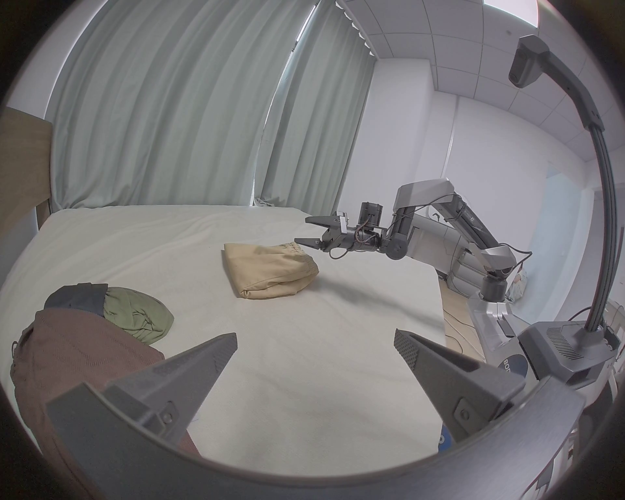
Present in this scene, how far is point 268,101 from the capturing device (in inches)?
40.08

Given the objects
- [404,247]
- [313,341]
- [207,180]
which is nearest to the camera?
[313,341]

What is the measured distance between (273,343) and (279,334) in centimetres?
2.5

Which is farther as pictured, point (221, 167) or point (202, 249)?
point (221, 167)

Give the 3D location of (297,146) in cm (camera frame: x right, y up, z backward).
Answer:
(-14.3, 97.5, -143.0)

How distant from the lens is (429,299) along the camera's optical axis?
588 mm

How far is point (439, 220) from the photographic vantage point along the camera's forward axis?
206.3 cm

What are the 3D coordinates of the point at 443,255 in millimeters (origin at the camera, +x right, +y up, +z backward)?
(2064, -75, -2235)

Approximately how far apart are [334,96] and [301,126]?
63.6 cm

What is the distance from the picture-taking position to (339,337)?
328 mm

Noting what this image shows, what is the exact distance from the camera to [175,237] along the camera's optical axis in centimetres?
49.9

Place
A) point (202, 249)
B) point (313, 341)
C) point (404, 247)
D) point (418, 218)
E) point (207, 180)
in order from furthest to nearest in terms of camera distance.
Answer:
point (418, 218)
point (207, 180)
point (202, 249)
point (404, 247)
point (313, 341)

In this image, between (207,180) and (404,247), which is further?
(207,180)

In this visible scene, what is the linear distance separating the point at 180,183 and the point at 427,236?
119.59 inches

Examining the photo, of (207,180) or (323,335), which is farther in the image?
(207,180)

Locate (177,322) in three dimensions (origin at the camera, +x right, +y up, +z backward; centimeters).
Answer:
(-24.2, -12.9, -24.0)

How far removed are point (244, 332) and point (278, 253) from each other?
0.27 m

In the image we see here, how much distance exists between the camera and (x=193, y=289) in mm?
323

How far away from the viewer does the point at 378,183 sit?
2003mm

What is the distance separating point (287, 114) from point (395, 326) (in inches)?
64.00

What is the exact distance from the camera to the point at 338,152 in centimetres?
192.0

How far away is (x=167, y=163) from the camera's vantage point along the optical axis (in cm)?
76.1

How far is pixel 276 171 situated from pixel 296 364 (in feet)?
4.87
